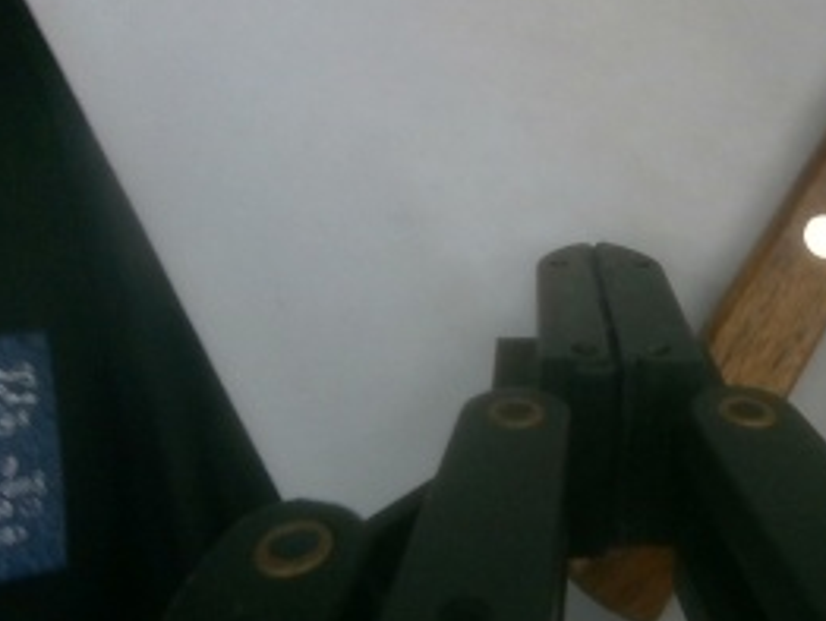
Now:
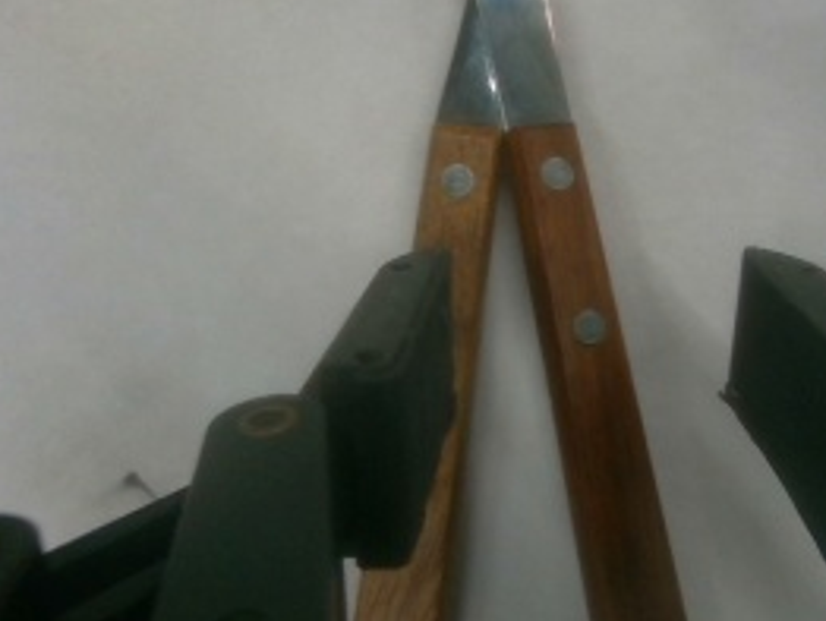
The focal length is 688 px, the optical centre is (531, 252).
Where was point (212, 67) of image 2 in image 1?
out of view
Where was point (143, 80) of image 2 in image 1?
[614, 3]
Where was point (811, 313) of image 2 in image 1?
on the gripper
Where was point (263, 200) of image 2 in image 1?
[758, 155]
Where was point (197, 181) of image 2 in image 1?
[675, 125]
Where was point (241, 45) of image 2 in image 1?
out of view
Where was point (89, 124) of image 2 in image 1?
[547, 48]
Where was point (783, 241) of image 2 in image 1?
out of view
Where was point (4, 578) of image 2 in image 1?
on the gripper
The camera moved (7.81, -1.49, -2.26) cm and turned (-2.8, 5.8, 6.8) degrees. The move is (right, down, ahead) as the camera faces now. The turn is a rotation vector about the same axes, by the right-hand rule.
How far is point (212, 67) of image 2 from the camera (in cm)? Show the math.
In image 1: out of view, so can't triangulate
Estimated depth ~ 14.2 cm
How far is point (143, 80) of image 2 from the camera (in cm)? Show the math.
In image 1: (614, 3)
Lens distortion: small
Without the rotation = (614, 3) rotated by (2.8, -5.8, -6.8) degrees = (513, -38)
Disparity in x = 513 - 143 = 370 px
Pixels from centre = 513 - 531 = -18 px
Depth = (focal length * move right - pixels from centre * move ahead) / disparity = (688 * 7.81 - (-18) * (-2.26)) / 370 = (5373.28 - 40.68) / 370 = 5332.6 / 370 = 14.4 cm
